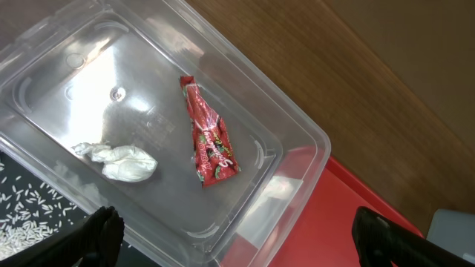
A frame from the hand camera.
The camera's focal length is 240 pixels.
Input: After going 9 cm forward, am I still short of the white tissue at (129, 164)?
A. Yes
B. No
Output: A.
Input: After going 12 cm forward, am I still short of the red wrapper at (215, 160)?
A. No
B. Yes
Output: B.
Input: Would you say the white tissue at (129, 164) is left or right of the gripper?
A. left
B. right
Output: A.
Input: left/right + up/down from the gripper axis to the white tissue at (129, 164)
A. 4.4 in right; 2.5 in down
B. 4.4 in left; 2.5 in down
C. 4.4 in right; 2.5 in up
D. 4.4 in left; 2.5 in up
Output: B.
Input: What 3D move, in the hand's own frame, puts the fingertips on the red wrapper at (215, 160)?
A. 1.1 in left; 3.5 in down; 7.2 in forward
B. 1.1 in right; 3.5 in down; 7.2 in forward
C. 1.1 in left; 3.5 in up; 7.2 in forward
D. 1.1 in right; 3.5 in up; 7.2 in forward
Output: A.
